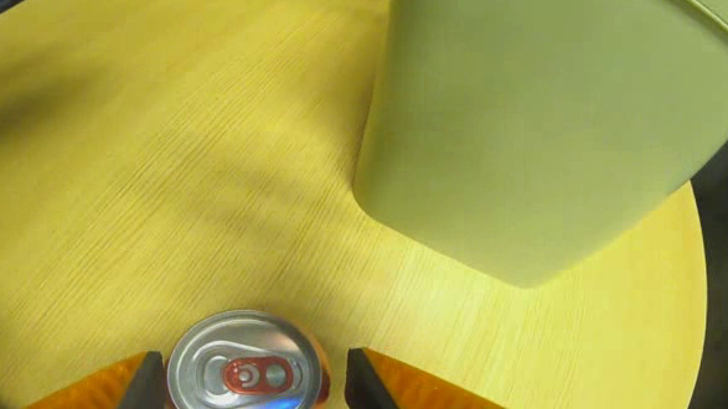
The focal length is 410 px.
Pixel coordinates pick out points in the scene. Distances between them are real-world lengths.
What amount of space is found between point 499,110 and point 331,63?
0.256 metres

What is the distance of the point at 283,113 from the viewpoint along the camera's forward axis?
0.321 metres

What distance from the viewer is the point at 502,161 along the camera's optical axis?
18.6 centimetres

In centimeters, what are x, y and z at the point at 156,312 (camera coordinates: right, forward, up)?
(-11.6, 20.1, -7.4)

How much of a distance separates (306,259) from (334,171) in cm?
8.2

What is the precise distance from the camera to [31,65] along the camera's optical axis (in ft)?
1.033

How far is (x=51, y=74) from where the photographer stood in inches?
12.21

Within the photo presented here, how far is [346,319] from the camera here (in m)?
0.223

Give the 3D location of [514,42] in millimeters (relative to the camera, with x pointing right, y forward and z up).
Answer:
(64, 138, 69)

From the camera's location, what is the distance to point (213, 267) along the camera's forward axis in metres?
0.227

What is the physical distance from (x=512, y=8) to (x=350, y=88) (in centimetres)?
24.5

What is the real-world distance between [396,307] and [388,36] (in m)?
0.169

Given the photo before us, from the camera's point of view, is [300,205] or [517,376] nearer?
[517,376]

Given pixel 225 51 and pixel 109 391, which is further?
pixel 225 51

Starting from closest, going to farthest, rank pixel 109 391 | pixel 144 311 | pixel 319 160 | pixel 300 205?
pixel 109 391 < pixel 144 311 < pixel 300 205 < pixel 319 160

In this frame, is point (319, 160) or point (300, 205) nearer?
point (300, 205)

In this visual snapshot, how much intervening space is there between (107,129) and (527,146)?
31.1cm

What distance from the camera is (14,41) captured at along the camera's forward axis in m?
0.341

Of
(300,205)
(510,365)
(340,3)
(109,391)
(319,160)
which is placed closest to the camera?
(109,391)

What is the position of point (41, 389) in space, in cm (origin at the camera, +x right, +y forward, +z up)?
(-17.5, 15.0, -13.0)

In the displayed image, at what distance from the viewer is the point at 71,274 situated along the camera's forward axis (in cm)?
20.0

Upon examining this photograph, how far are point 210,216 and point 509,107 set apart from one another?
0.195 meters

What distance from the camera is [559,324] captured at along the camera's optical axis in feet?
0.803
